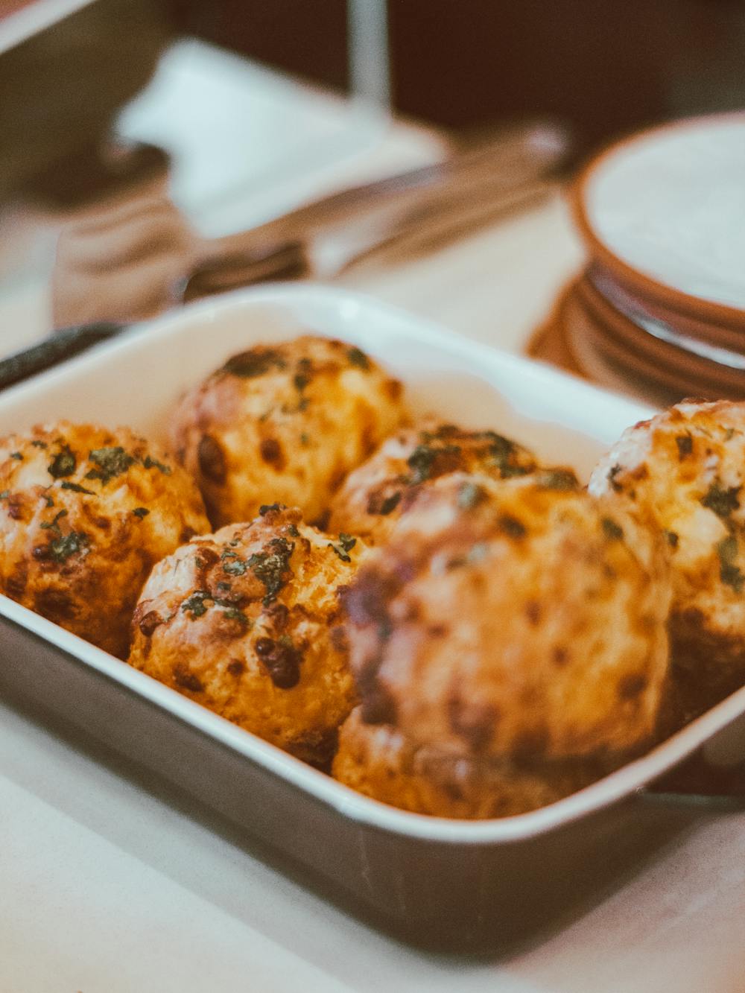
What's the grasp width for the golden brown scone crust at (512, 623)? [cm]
Just about 6.5 cm.
